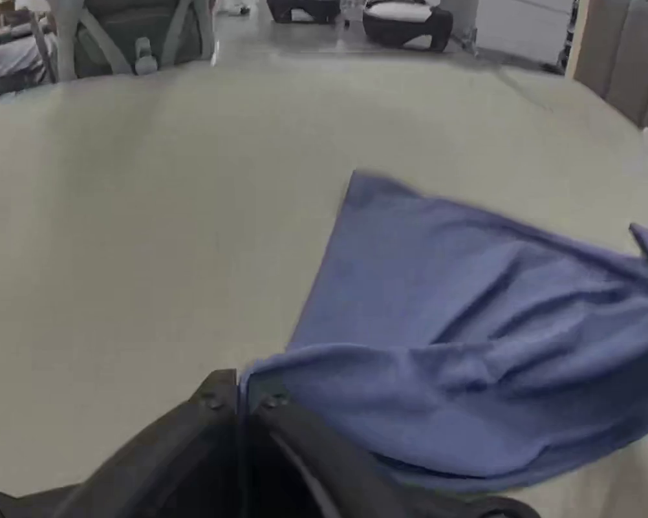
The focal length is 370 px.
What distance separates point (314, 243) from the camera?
393 millimetres

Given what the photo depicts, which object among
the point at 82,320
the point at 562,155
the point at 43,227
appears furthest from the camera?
the point at 562,155

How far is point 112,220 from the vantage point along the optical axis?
384 millimetres

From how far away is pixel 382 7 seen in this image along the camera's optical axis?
7.971ft

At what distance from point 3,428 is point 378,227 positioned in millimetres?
417

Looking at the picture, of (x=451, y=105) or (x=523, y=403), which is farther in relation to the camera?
(x=451, y=105)

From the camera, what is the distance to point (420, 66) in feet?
2.80

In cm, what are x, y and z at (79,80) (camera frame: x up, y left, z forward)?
(45.7, 61.2, 71.7)

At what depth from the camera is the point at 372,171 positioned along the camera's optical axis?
0.49m

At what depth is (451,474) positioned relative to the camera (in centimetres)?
22.1

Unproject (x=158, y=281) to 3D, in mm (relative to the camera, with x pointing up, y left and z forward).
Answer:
(-25, 160, 334)

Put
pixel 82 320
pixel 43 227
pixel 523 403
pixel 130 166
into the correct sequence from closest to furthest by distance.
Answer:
pixel 523 403 → pixel 82 320 → pixel 43 227 → pixel 130 166

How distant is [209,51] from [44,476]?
106.2cm

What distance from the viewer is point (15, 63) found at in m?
0.93

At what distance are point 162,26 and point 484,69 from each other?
0.88 m

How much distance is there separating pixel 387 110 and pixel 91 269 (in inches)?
21.97

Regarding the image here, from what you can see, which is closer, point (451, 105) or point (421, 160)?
point (421, 160)

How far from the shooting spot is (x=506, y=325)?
327 mm

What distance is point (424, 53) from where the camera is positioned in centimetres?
250.6

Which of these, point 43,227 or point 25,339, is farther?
point 43,227

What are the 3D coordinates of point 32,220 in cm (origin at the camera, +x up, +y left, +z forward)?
(4.2, 37.1, 36.8)

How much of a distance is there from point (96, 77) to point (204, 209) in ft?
2.18

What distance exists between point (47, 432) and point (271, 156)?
432 millimetres
